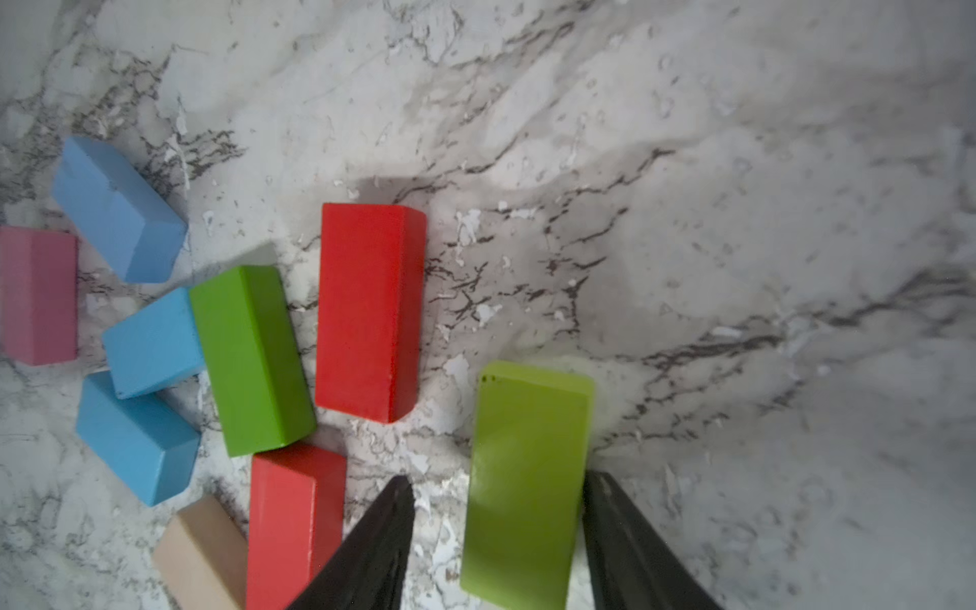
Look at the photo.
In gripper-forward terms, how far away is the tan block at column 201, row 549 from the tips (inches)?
0.6
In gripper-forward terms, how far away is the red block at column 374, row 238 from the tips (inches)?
1.3
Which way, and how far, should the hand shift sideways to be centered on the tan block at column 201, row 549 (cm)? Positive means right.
-11.4
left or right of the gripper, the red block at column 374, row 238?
left
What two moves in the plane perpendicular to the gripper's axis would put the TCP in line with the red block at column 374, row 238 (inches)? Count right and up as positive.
(-1.4, 2.3)
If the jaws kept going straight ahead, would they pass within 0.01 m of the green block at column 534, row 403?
No.
